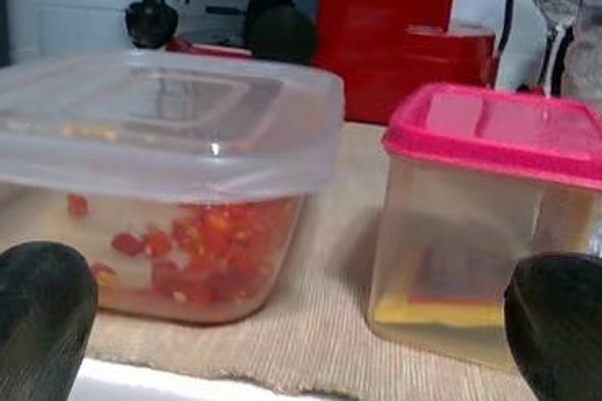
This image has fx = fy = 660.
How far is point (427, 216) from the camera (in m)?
0.187
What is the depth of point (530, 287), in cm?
9.4
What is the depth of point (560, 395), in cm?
8.8
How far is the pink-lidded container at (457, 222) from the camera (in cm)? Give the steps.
Actual size ≈ 5.5 cm
Endpoints: (383, 212), (587, 240)
Size in the image = √((587 − 383)² + (240 − 212)²) = 206 px
Depth = focal length × actual size ÷ size in the image = 660 × 5.5 ÷ 206 = 17.6 cm
